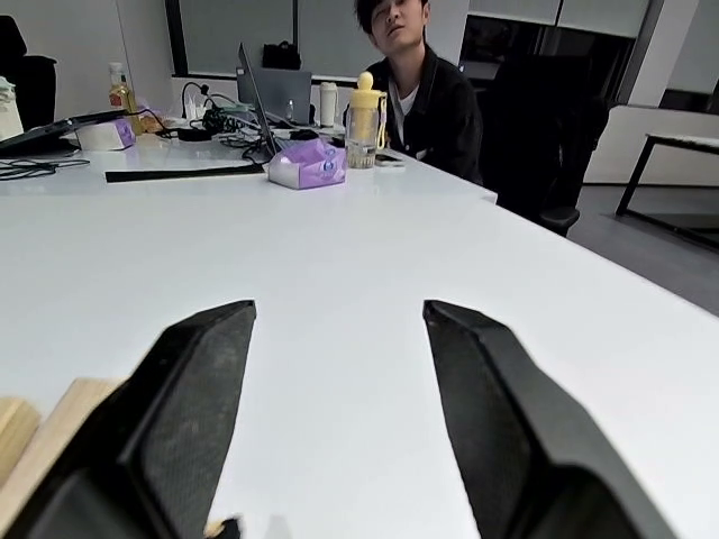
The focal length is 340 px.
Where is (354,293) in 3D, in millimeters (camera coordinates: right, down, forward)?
(3, 4, 289)

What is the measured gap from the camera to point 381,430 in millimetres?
172

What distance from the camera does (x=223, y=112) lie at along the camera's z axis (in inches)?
46.71

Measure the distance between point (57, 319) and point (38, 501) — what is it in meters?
0.254

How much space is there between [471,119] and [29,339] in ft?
3.189

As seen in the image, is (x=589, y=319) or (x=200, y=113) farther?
(x=200, y=113)

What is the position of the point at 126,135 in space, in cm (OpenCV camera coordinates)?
(-56.2, -38.5, 85.7)

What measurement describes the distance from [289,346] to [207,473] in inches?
6.10

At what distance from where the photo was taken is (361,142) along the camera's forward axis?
745 millimetres

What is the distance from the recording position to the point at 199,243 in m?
0.363

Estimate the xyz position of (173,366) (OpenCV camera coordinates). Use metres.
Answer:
(-0.033, 0.014, 0.063)

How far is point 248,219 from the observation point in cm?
43.4

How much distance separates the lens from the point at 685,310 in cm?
28.4

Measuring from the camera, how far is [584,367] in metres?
0.219

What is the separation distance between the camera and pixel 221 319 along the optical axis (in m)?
0.081

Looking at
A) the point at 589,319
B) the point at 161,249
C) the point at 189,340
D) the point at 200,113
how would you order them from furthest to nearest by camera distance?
the point at 200,113 → the point at 161,249 → the point at 589,319 → the point at 189,340

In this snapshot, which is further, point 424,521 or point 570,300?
point 570,300

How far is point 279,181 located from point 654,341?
53.6cm

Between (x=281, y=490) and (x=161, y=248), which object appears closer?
(x=281, y=490)

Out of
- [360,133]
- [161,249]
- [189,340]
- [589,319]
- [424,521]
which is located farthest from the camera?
[360,133]

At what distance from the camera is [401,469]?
155 millimetres

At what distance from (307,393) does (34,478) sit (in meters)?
0.115

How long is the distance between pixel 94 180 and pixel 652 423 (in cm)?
73.4
